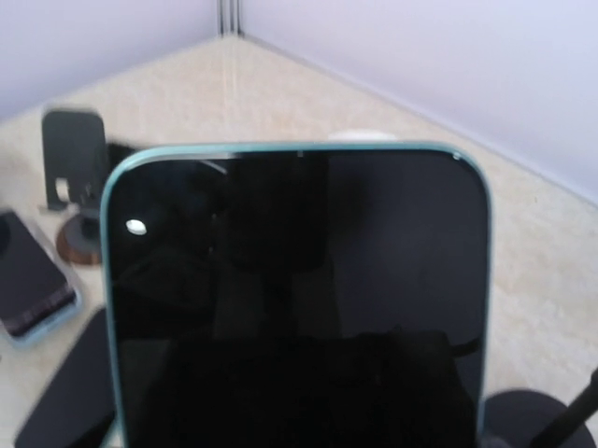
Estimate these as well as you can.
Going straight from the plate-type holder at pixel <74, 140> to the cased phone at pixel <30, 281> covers 134 mm.
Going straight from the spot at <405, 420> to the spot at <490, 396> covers 317 mm.
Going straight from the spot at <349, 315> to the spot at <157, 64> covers 783 mm.
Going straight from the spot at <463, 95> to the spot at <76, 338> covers 578 mm.
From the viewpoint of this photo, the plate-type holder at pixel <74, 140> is 400 mm away.
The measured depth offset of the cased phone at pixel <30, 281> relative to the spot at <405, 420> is 309 mm.
